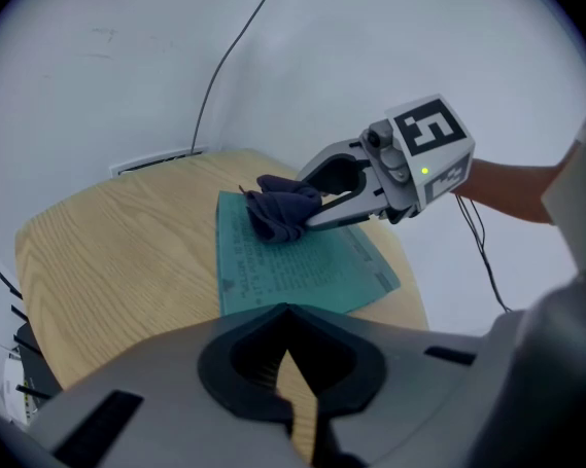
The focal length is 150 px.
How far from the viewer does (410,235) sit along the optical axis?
0.501 m

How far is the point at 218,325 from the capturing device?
69 millimetres

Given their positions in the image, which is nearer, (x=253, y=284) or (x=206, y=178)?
(x=253, y=284)

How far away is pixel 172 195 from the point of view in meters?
0.188

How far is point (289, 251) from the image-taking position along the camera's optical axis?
16.2cm

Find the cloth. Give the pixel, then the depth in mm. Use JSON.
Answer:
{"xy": [279, 212], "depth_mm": 154}

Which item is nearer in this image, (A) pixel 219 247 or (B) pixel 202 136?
(A) pixel 219 247

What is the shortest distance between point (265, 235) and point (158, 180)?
21.4 centimetres

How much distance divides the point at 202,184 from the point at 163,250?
150 mm

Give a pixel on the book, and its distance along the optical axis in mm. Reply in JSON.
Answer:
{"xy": [295, 268], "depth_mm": 147}

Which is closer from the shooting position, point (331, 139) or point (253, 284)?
point (253, 284)

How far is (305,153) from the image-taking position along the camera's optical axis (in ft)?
1.577

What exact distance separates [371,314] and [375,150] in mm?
209

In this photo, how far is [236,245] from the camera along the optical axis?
13.6 cm

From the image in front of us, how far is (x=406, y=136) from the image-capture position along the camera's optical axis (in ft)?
0.361

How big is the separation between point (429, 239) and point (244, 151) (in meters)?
0.728

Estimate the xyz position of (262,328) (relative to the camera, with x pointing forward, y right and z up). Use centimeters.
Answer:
(7.6, -1.6, -5.1)

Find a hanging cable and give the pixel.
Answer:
(226, 55)

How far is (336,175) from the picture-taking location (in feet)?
0.646

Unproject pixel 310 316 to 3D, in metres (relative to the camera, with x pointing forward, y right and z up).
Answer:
(0.089, 0.011, -0.051)
